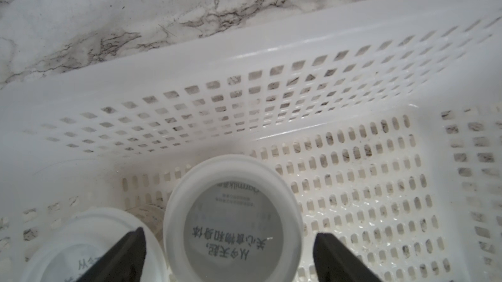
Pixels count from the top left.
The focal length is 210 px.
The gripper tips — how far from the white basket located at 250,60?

Approximately 7.6 cm.

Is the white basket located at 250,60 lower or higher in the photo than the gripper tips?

Higher.

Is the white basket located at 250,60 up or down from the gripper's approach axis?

Up.

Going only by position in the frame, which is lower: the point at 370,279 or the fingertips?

The point at 370,279.

